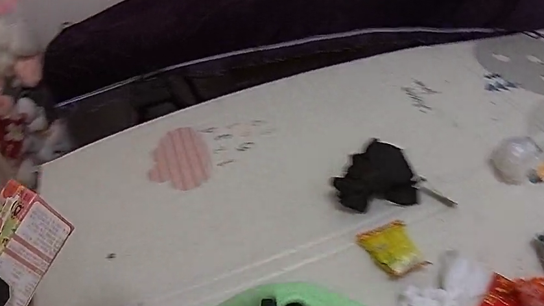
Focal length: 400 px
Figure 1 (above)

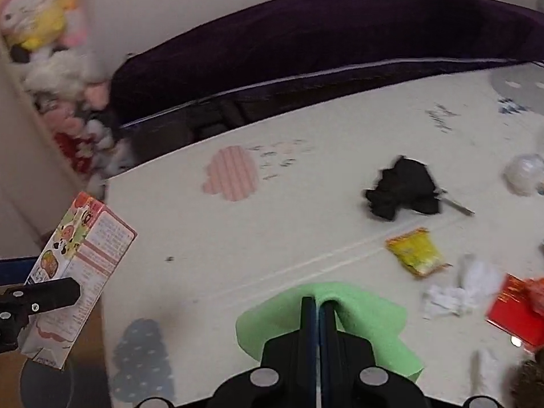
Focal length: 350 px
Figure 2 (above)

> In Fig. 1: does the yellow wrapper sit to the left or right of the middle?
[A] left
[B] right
B
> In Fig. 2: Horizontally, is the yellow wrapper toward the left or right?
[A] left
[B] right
B
